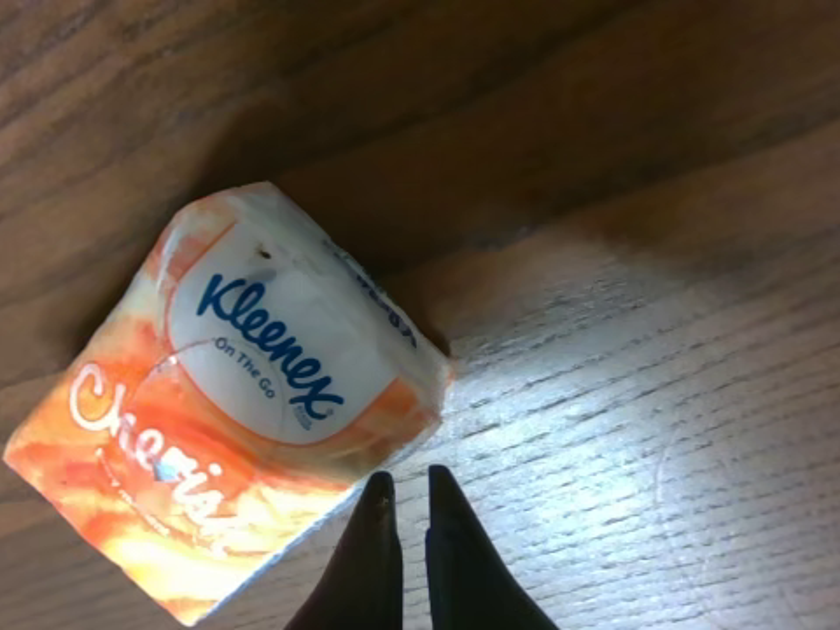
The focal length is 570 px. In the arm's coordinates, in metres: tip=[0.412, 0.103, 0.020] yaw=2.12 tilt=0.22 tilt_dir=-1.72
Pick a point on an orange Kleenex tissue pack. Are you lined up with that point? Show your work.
Orange Kleenex tissue pack: pixel (237, 436)
Spot straight below the gripper: (420, 435)
Gap right in the image ≈ -0.026 m
Gap up in the image ≈ 0.015 m
Image right, in the arm's axes = (cos(yaw), sin(yaw)) = (cos(2.12), sin(2.12)) = (-0.522, 0.853)
Image up, in the arm's axes = (-sin(yaw), cos(yaw)) = (-0.853, -0.522)
Move = gap right × image right + gap up × image up = -0.026 × (-0.522, 0.853) + 0.015 × (-0.853, -0.522) = (0.001, -0.030) m
Target = tip + move = (0.412, 0.103) + (0.001, -0.030) = (0.413, 0.073) m
Distance to move = √(0.001² + (-0.030)²) = 0.030 m
Lined up (within 0.02 m)? 0.030 ≥ 0.02, so no
